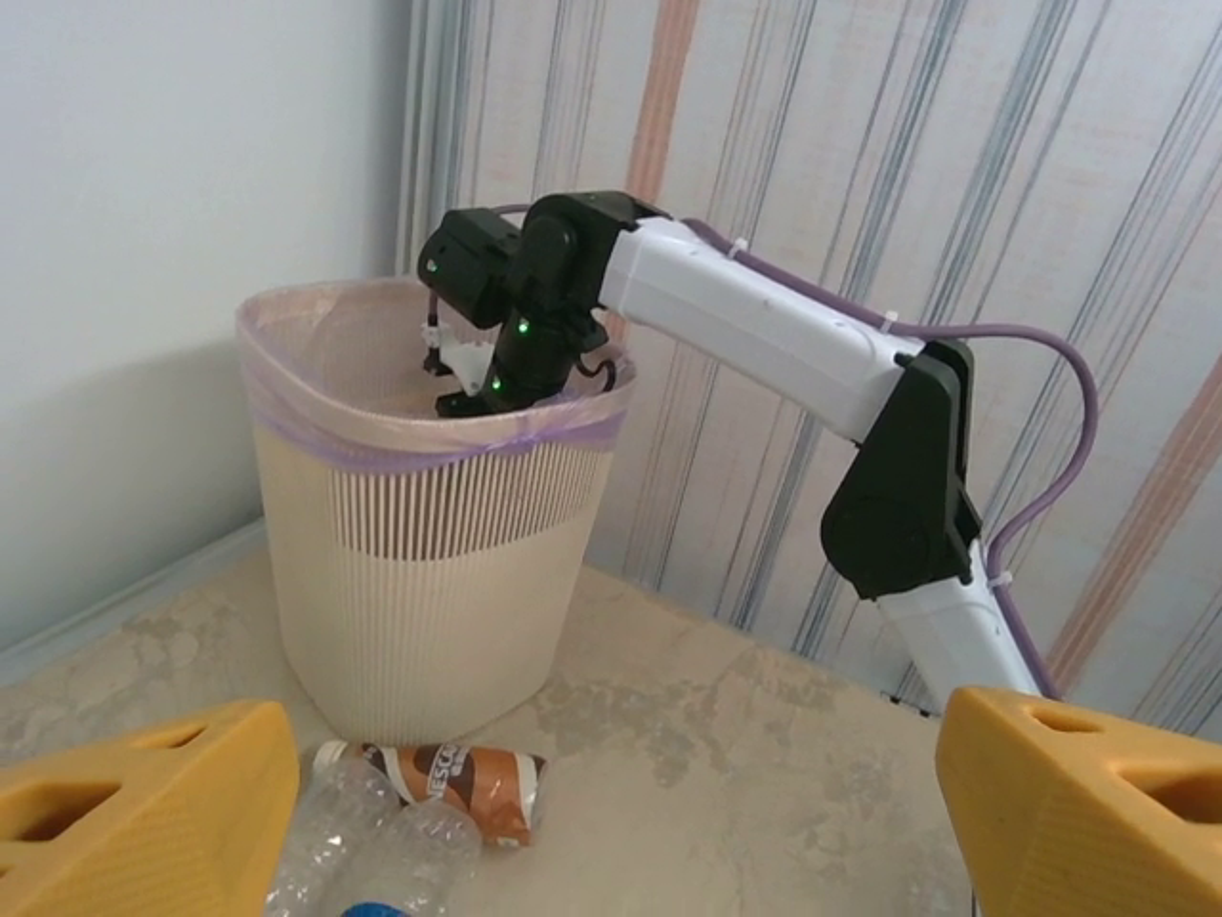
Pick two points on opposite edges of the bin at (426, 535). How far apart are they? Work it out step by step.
Real size ≈ 24.2 cm
Edges: (268, 528), (603, 480)
Size in the image = √((603 - 268)² + (528 - 480)²) = 338 px
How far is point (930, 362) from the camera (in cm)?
38.3
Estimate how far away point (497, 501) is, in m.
0.472
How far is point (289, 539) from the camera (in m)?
0.517
